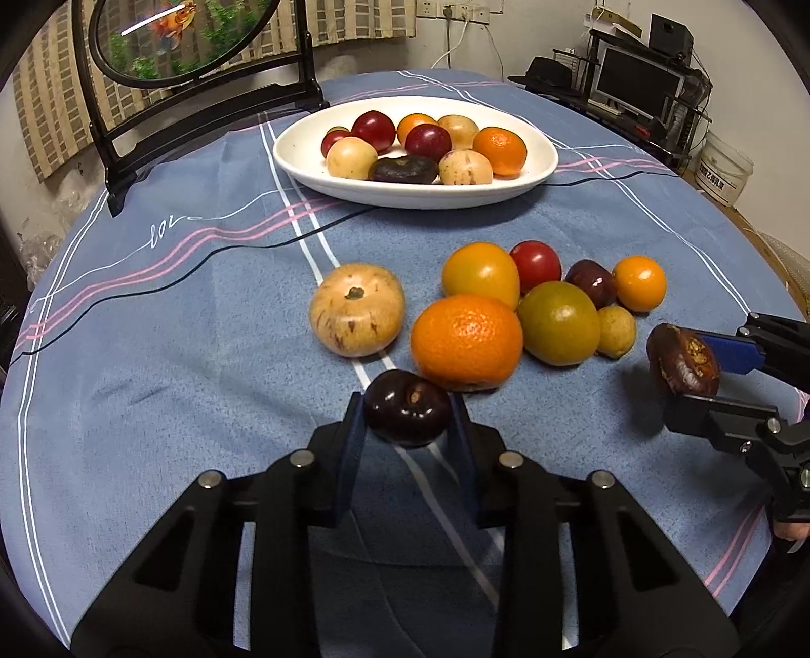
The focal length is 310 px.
Would a depth camera at this viewpoint give the small yellow fruit at x=617, y=323 a greater depth reading than the small red fruit at x=372, y=126?
No.
The small red fruit at x=372, y=126 is not as close as the small yellow fruit at x=617, y=323 to which side edge of the photo, left or right?
Right.
If the small yellow fruit at x=617, y=323 slid into the small red fruit at x=372, y=126, which way would the small red fruit at x=372, y=126 get knocked from the camera's view, left or right?
Left.
If an ultrasonic sensor beside the lens pinged both, which echo would return last: the small red fruit at x=372, y=126 or the tan fruit at x=358, y=304?
The small red fruit.
Suppose the image is mirrored top-to-bottom; is the small red fruit at x=372, y=126 then positioned lower in it than the tan fruit at x=358, y=304?
Yes.
